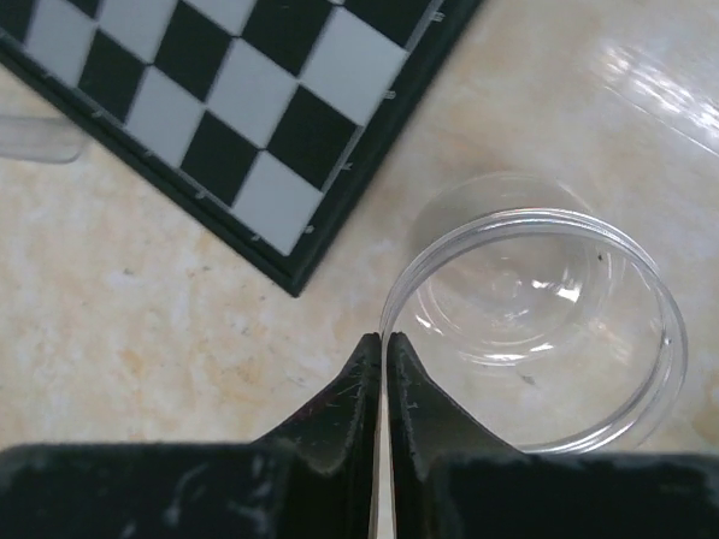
Of the spot at pixel (432, 60) and the spot at pixel (195, 161), the more remote from the camera is the spot at pixel (195, 161).
The camera depth at the spot at pixel (105, 467) is 3.4 cm.
From the lens, the spot at pixel (283, 87) is about 23.5 cm away.
The direct distance between the spot at pixel (432, 60) and the spot at pixel (283, 87) works out to 6.9 cm.
